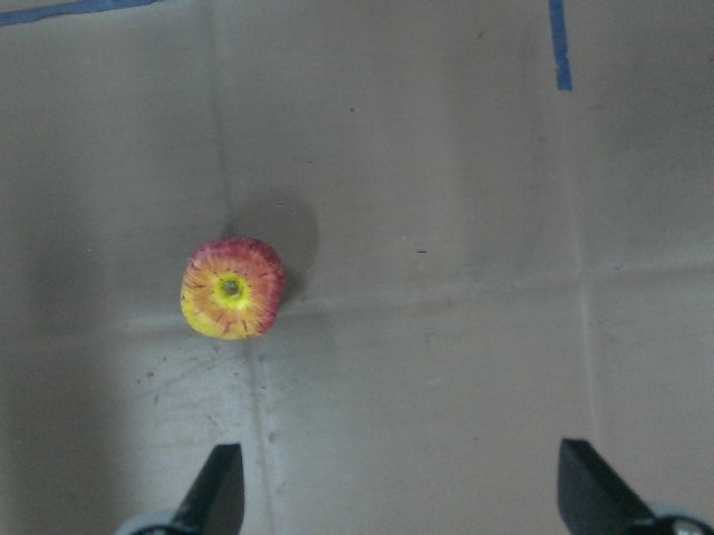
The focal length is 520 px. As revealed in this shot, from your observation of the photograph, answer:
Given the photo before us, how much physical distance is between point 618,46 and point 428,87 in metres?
0.14

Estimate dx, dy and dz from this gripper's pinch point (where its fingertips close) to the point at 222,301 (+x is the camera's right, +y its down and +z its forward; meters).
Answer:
(-0.095, -0.038, 0.154)

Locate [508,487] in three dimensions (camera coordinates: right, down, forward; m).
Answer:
(0.109, 0.160, 0.378)

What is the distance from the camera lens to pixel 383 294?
0.37 meters

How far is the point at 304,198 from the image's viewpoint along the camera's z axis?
37.2cm

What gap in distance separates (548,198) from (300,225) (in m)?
0.18

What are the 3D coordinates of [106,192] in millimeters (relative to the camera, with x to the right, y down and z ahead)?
(-183, -56, 375)

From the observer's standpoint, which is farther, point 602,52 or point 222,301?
point 602,52

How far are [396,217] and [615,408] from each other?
0.689ft

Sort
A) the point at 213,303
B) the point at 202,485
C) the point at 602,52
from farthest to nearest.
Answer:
the point at 602,52
the point at 213,303
the point at 202,485

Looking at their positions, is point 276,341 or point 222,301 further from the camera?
point 276,341

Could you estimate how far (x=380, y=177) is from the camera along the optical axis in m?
0.37

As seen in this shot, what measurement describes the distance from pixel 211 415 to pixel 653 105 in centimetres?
38.7

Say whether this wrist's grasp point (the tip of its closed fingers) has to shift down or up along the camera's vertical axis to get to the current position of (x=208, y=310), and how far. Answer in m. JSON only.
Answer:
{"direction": "up", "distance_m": 0.033}

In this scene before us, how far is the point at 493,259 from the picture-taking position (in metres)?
0.37

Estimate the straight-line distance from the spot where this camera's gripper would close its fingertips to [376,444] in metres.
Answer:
0.23

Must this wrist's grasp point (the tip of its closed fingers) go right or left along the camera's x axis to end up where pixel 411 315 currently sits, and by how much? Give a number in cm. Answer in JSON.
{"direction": "right", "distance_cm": 2.6}

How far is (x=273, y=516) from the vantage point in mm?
382

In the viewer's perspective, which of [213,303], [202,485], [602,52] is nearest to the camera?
[202,485]

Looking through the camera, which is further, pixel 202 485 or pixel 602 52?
pixel 602 52

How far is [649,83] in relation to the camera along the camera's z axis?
0.36m

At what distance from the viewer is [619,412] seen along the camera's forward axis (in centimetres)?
37.4

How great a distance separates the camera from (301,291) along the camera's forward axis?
375mm

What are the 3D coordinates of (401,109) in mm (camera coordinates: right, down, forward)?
(30, -113, 367)

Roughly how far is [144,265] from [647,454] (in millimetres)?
391

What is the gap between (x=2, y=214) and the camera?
1.239 feet

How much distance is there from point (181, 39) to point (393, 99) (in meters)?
0.16
